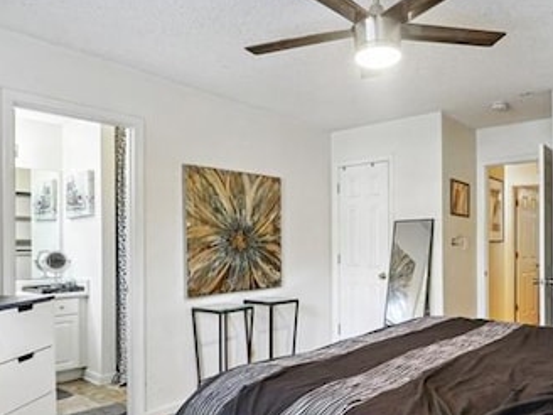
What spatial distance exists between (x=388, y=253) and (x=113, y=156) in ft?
8.88

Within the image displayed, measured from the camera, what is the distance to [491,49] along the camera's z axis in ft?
9.83

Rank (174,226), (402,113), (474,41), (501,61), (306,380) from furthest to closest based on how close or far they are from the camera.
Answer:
(402,113)
(174,226)
(501,61)
(474,41)
(306,380)

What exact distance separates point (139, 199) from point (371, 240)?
229 centimetres

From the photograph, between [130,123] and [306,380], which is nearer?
[306,380]

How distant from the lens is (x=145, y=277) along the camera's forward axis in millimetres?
3605

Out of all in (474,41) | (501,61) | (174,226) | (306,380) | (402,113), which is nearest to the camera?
(306,380)

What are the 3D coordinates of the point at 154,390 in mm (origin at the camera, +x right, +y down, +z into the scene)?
(-873, 1346, 3554)

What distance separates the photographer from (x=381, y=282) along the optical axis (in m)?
4.66

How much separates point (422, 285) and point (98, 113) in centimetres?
296

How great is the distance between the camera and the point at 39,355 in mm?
2483

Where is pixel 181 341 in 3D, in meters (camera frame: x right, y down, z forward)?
(-0.71, 1.04, 3.76)

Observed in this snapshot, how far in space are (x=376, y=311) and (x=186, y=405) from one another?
3351 mm

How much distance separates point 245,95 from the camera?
13.4 ft

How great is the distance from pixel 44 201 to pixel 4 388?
3164 mm

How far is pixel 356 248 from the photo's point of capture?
490cm

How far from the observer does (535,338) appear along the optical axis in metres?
2.07

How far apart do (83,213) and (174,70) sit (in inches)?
73.7

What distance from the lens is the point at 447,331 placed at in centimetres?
226

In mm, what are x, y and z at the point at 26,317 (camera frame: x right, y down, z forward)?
(-1151, 531, 2410)

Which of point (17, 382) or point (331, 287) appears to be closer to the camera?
point (17, 382)

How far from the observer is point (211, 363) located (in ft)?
12.9

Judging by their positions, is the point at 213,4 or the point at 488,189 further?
the point at 488,189
